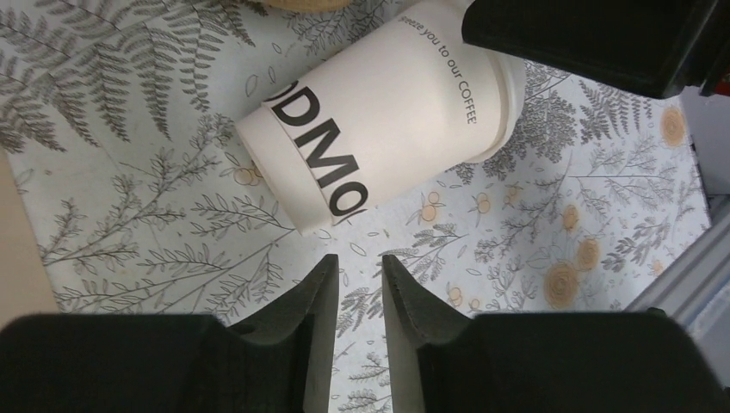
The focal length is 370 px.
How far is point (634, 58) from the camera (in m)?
0.099
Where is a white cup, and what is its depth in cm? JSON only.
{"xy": [404, 109], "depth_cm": 15.3}
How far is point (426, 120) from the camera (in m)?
0.156
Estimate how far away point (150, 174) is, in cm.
18.0
